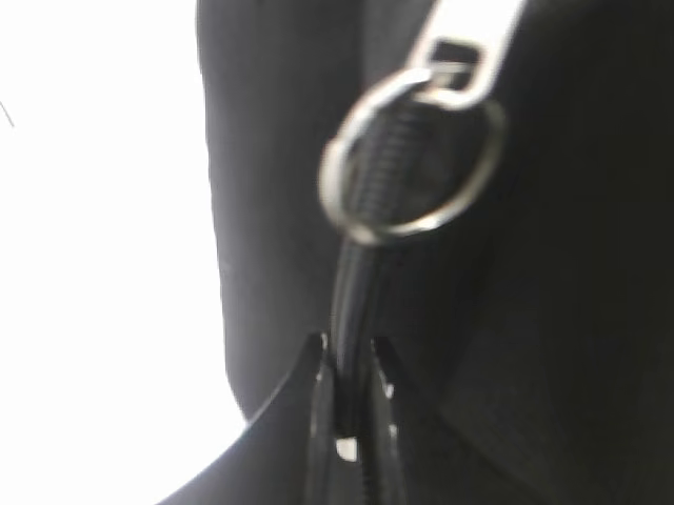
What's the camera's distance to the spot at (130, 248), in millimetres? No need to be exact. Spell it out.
two hundred eighty-three millimetres

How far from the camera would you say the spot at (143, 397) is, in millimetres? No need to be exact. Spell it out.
two hundred nineteen millimetres

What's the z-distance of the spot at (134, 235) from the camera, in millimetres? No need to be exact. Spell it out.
two hundred ninety-one millimetres

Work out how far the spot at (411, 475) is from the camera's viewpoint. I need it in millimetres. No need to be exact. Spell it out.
sixty-seven millimetres

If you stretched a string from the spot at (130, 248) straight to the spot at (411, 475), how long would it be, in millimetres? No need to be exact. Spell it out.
two hundred fifty millimetres

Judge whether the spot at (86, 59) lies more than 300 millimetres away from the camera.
yes

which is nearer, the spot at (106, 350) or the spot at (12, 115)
the spot at (106, 350)

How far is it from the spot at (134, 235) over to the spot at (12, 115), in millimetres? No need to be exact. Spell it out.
one hundred seventy-five millimetres

